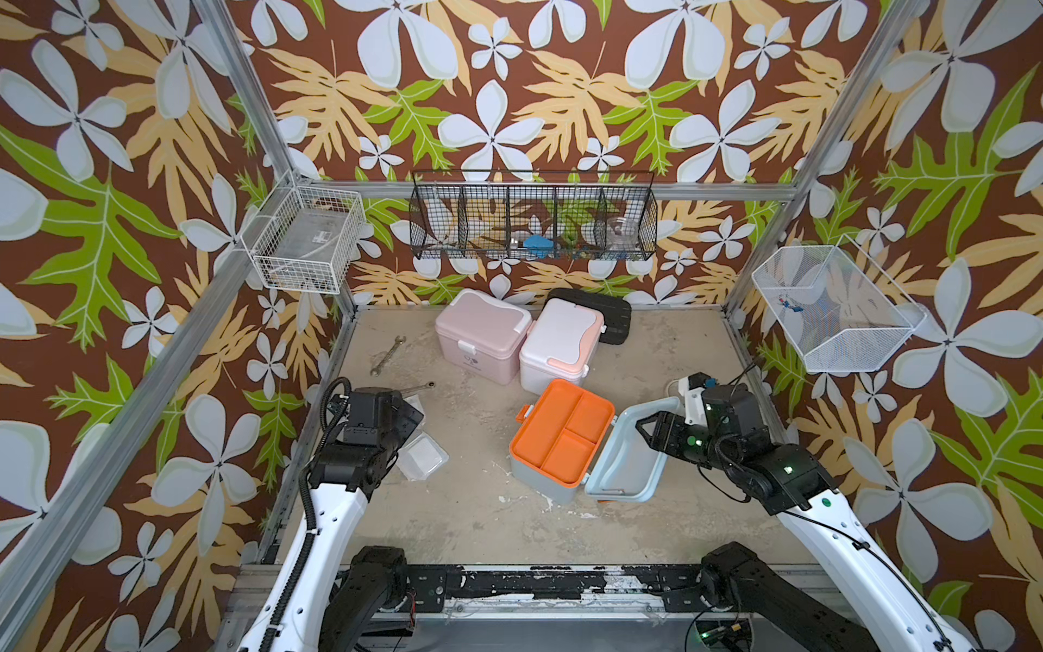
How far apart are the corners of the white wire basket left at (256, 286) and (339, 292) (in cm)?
16.1
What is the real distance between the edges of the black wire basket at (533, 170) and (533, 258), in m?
0.211
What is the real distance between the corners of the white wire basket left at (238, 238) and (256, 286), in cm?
9.4
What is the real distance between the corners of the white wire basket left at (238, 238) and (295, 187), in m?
0.216
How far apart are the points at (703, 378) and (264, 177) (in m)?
0.974
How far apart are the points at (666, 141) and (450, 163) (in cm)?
48.6
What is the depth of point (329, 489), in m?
0.502
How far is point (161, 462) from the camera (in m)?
0.598
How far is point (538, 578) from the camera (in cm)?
77.6
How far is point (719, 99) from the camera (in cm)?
81.3
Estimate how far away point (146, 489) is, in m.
0.580
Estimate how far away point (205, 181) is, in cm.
69.3
